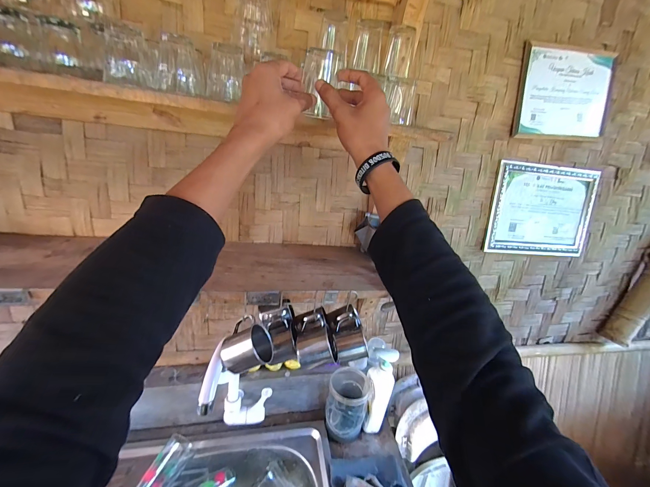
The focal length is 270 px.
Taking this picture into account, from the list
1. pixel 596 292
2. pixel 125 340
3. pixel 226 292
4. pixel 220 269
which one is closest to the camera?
pixel 125 340

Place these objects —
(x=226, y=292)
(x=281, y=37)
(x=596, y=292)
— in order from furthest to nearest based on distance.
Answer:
(x=596, y=292)
(x=281, y=37)
(x=226, y=292)

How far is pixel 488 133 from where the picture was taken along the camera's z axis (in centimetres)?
73.5

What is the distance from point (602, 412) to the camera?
101.6cm

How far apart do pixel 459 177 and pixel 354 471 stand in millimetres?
754

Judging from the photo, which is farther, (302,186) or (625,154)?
(625,154)

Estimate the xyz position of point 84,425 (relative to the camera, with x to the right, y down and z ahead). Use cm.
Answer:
(-13.3, 10.1, 15.1)

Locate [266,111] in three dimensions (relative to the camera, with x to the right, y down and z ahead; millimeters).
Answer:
(-62, -140, 290)

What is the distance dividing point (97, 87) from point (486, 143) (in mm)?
836

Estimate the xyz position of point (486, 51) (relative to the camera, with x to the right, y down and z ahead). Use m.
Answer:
(0.403, -0.480, 0.683)

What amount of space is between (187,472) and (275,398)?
0.23 m

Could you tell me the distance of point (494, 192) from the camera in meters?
0.77

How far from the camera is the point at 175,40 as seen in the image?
0.45 m

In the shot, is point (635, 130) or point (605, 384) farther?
point (605, 384)

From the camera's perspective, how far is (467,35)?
0.67 m

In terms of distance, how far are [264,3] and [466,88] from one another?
50.8 centimetres

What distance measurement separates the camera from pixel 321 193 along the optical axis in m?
0.68

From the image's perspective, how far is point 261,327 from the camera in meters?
0.49

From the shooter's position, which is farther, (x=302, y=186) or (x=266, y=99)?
(x=302, y=186)

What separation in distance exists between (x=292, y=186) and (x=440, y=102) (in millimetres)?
427

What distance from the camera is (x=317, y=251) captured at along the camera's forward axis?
676 millimetres

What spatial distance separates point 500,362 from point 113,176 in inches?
28.97

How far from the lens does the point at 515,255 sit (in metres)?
0.82
